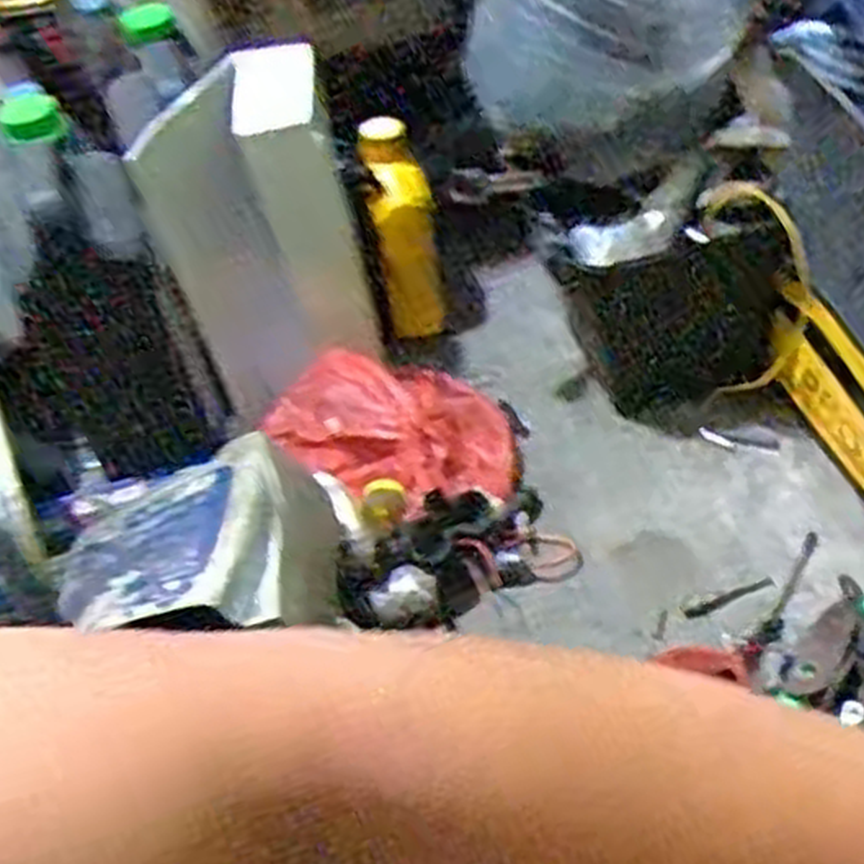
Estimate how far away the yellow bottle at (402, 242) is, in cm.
111.5
